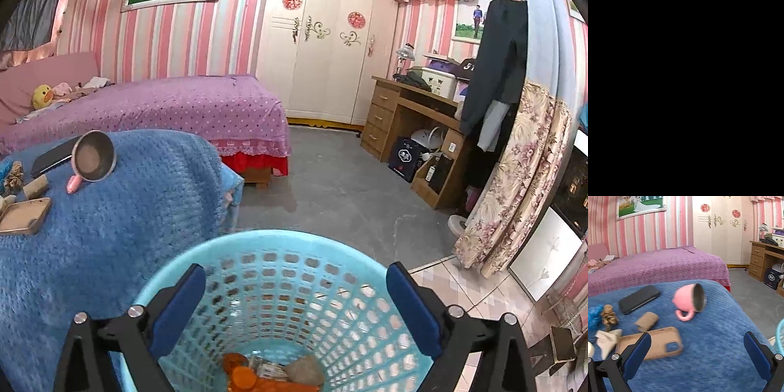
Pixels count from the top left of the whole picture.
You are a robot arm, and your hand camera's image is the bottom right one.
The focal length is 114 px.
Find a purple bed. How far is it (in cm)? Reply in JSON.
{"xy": [650, 267], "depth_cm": 91.7}
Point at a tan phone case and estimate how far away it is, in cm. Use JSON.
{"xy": [660, 344], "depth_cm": 22.0}
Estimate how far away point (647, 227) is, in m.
2.156
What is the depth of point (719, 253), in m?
2.352
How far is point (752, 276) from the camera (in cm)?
207.4
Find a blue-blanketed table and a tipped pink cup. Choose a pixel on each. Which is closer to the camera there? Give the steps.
Blue-blanketed table: pixel (706, 359), depth: about 19.2 cm
Tipped pink cup: pixel (690, 300), depth: about 27.6 cm
Compare the depths: 19.2 < 27.6
Answer: blue-blanketed table
